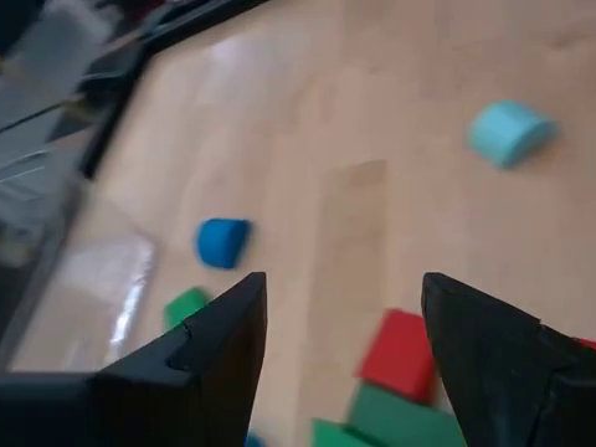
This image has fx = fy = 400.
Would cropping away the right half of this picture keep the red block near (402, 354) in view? no
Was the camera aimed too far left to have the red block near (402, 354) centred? yes
